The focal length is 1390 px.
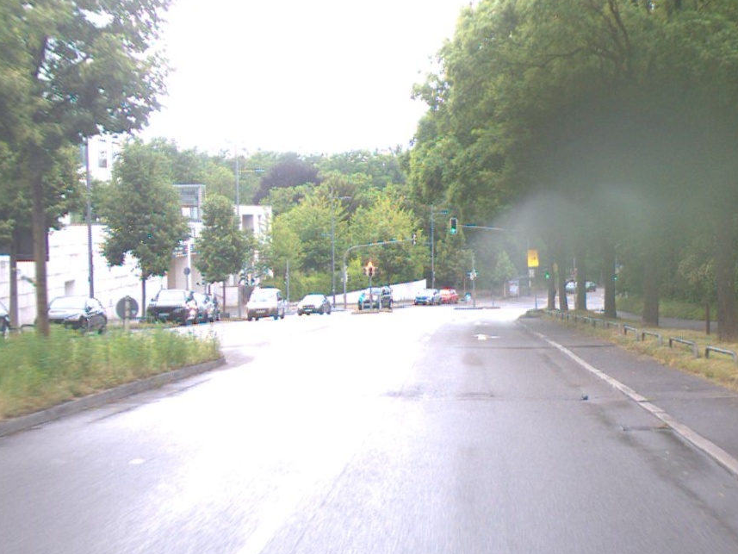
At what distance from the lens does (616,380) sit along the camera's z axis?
21.3m

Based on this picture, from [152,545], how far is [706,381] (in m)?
13.4

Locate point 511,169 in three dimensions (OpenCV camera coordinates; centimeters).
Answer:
(383, -275, 3698)

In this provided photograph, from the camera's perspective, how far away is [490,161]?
43657 millimetres

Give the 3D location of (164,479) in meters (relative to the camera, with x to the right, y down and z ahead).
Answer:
(-1.58, 1.50, 11.02)

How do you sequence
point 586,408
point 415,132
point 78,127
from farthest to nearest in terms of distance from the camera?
point 415,132 > point 78,127 > point 586,408

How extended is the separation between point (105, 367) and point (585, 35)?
11470 mm

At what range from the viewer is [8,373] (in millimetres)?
16551

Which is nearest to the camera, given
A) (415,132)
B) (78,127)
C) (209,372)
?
(78,127)

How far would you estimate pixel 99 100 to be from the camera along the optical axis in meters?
19.4

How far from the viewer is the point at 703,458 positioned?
38.9ft

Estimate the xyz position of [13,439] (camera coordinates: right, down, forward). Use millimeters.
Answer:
(-3413, 1499, 13796)

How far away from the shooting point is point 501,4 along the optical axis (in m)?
27.4

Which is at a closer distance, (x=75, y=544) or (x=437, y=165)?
(x=75, y=544)

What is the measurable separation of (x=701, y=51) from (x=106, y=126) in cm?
985

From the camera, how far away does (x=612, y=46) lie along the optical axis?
26.3 meters

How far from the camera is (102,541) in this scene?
832 centimetres

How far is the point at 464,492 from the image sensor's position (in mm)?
10005

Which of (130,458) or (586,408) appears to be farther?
(586,408)

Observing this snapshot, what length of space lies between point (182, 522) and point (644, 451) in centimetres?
486

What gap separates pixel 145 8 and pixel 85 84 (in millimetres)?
1692

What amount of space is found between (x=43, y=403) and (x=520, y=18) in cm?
1487

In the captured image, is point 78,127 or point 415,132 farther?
point 415,132
